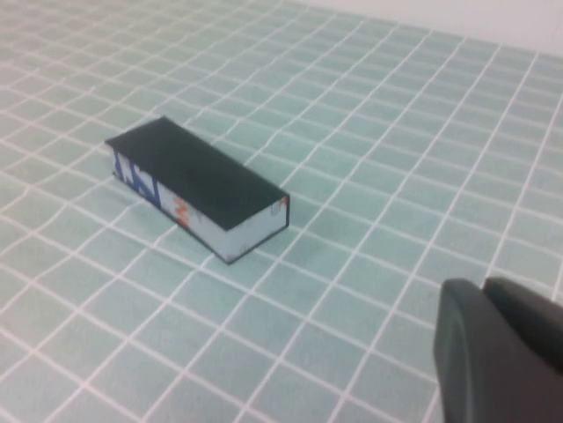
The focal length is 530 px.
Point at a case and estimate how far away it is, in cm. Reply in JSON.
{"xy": [198, 176], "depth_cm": 45.0}
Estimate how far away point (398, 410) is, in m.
0.333
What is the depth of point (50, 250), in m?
0.431
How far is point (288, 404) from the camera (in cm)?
33.6
